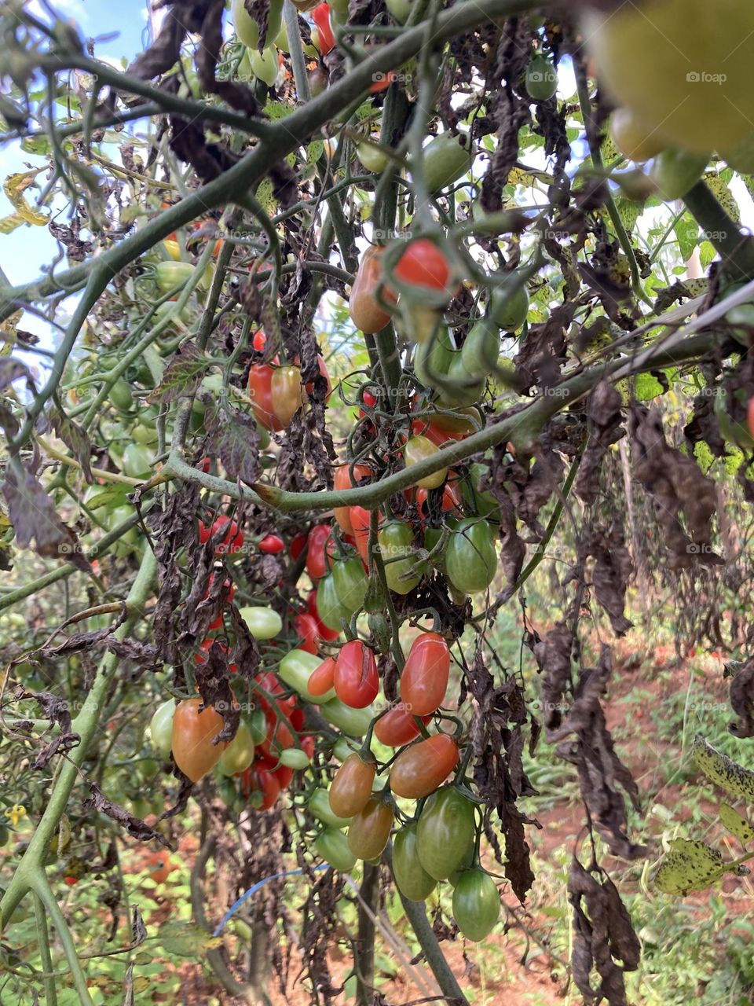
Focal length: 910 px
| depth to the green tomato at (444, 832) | 0.465 metres. |
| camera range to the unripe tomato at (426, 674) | 0.474 metres. |
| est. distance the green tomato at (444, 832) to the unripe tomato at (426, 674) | 0.080 metres. |
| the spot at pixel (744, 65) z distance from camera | 0.304 metres. |
